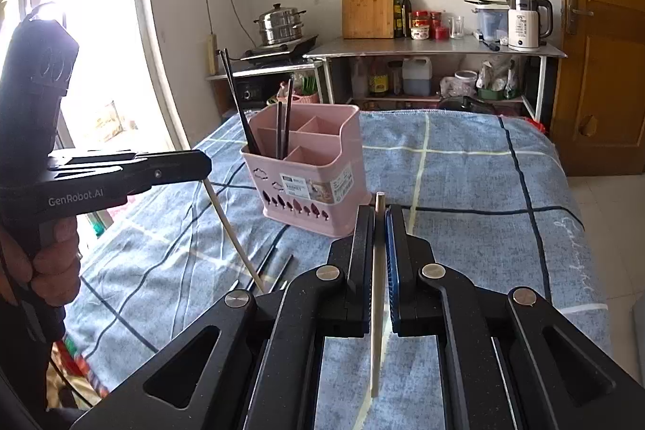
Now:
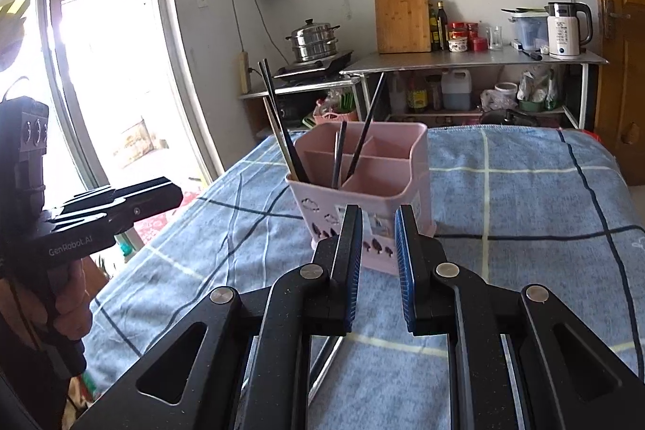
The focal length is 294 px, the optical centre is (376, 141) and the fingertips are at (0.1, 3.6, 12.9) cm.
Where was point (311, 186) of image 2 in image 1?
[260, 157]
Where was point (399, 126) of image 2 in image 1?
[334, 107]
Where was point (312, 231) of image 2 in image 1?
[263, 198]
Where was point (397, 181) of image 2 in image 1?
[329, 153]
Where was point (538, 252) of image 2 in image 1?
[460, 223]
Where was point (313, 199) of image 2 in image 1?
[262, 169]
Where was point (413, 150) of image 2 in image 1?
[343, 127]
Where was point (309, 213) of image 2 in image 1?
[260, 182]
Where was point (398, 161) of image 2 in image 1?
[331, 136]
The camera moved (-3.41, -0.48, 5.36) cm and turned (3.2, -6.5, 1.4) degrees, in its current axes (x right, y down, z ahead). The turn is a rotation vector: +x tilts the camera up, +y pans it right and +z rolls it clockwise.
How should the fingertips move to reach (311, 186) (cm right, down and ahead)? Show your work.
In image 1: (260, 157)
Lens distortion: too large to triangulate
Depth by eye ≈ 29.4 cm
Right of the camera ≈ -6.7 cm
Down from the camera ≈ 4.7 cm
Offset = (right, down, depth) − fingertips = (-6.7, 4.7, 29.4) − (0.1, 3.6, 12.9) = (-6.8, 1.1, 16.5) cm
Between the fingers? no
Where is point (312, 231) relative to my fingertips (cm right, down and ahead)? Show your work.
In image 1: (263, 198)
Lens distortion: small
With the camera's turn undone = (263, 198) rotated by (-3.2, 6.5, -1.4) degrees = (300, 215)
Shift in y = 215 − 231 = -16 px
Pixels from centre = 215 − 141 = 74 px
Depth = (focal length × move down − pixels from centre × move ahead) ÷ shift = (294 × (-0.48) − 74 × 5.36) ÷ (-16) = (-141.12 − 396.64) ÷ (-16) = -537.76 ÷ (-16) = 33.6 cm
Right of the camera ≈ -7.7 cm
Down from the camera ≈ 10.8 cm
Offset = (right, down, depth) − fingertips = (-7.7, 10.8, 33.6) − (0.1, 3.6, 12.9) = (-7.8, 7.2, 20.7) cm
Between the fingers? no
